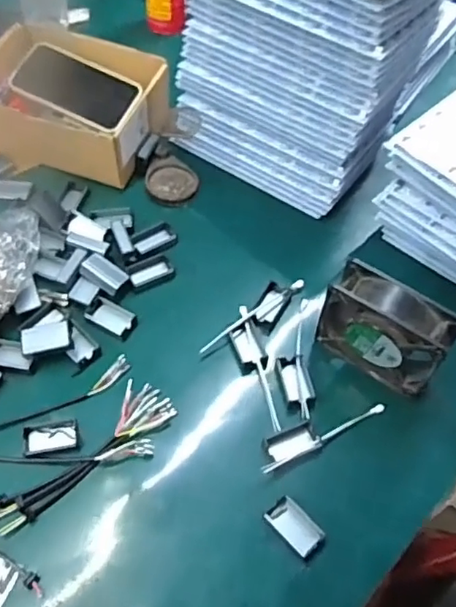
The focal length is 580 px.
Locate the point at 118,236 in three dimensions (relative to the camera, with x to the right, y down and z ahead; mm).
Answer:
(-129, -79, 676)

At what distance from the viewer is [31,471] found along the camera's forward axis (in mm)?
532

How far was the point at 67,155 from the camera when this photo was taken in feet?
2.449

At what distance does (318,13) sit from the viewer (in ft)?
1.916

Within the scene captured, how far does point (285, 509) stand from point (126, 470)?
15.2 centimetres

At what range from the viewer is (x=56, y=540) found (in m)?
0.500

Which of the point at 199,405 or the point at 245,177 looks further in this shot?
the point at 245,177

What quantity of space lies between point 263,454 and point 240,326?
0.147 m

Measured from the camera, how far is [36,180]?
2.404 ft

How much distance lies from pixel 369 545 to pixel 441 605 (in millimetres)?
226

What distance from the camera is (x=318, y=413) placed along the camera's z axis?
0.613 metres

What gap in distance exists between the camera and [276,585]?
0.483m

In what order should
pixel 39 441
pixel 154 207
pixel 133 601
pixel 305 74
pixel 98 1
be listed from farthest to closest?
pixel 98 1 → pixel 154 207 → pixel 305 74 → pixel 39 441 → pixel 133 601

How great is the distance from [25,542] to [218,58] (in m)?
0.556

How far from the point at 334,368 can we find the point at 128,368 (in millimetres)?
220

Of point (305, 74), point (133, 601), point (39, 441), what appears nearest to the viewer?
point (133, 601)

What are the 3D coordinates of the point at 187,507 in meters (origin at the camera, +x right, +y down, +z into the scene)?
(-0.037, 0.186, 0.519)

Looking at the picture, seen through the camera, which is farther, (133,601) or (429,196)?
(429,196)

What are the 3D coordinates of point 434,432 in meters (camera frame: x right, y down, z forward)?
(0.213, 0.133, 0.597)

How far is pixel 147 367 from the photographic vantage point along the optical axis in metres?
0.605

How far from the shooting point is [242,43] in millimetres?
654

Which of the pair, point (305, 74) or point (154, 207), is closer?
point (305, 74)

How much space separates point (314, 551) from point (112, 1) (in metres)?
1.061
